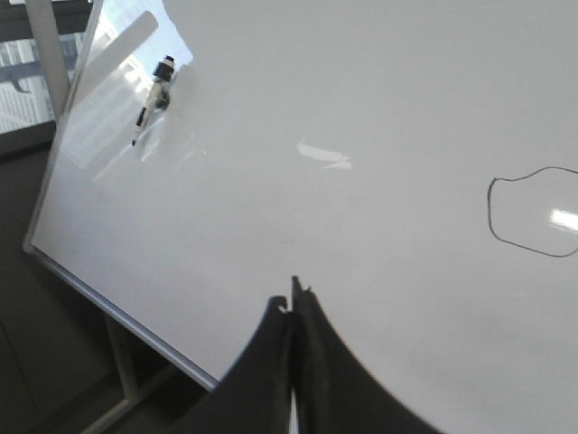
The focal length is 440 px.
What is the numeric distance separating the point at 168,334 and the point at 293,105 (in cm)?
35.4

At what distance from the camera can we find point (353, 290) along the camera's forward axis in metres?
0.470

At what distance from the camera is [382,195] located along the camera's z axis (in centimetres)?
46.1

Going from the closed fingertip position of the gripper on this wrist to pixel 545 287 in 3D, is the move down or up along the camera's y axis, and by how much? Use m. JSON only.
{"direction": "down", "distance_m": 0.035}

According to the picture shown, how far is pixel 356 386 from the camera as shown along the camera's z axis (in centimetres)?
7.2

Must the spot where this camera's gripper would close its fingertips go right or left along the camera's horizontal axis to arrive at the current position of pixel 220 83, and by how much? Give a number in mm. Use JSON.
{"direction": "left", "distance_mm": 90}

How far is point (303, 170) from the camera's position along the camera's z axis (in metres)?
0.515

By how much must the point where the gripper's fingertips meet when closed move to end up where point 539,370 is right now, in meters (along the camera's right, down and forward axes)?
(0.206, 0.103, 0.253)

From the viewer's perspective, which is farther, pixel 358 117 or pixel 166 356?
pixel 166 356

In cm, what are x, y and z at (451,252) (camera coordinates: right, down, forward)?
(15.5, 4.3, 42.0)

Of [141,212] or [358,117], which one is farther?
[141,212]

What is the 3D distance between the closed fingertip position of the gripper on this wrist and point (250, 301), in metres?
0.437

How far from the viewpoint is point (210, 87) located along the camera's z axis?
0.602 meters

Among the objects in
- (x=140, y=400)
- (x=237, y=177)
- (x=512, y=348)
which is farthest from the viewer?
(x=140, y=400)

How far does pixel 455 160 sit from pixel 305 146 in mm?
168

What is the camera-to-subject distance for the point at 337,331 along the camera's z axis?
477mm

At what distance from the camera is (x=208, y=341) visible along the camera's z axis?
1.895ft

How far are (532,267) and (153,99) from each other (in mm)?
510

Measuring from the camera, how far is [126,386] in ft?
3.960

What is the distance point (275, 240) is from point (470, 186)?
0.223 meters

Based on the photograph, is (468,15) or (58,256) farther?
(58,256)

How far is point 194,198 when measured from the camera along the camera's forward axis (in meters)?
0.604

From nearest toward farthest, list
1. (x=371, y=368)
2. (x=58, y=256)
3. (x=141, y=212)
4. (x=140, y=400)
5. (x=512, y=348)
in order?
(x=512, y=348), (x=371, y=368), (x=141, y=212), (x=58, y=256), (x=140, y=400)

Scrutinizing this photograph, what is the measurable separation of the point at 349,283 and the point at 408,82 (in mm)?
215

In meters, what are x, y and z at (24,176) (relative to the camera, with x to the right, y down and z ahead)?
(-0.540, -0.062, 0.929)

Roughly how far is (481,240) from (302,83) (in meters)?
0.262

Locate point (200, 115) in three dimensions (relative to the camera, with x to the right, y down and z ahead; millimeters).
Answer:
(-116, -125, 609)
